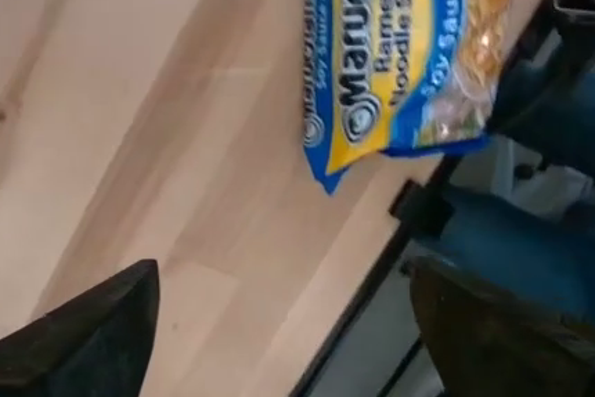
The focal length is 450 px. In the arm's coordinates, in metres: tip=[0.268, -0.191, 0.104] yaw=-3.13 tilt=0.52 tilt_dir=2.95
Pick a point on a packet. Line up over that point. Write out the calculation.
Packet: pixel (407, 3)
Spot straight below the gripper: (151, 152)
Offset right in the picture ≈ 0.105 m
Offset up in the picture ≈ 0.057 m
Picture right, in the arm's axes = (cos(yaw), sin(yaw)) = (cos(-3.13), sin(-3.13)) = (-1.000, -0.012)
Picture up, in the arm's axes = (-sin(yaw), cos(yaw)) = (0.012, -1.000)
Move = offset right * picture right + offset up * picture up = 0.105 * (-1.000, -0.012) + 0.057 * (0.012, -1.000) = (-0.104, -0.058) m
Goal = tip + move = (0.268, -0.191) + (-0.104, -0.058) = (0.164, -0.249) m
Distance to move = sqrt((-0.104)^2 + (-0.058)^2) = 0.119 m
Lined up to begin with (within 0.02 m)? 0.119 >= 0.02, so no
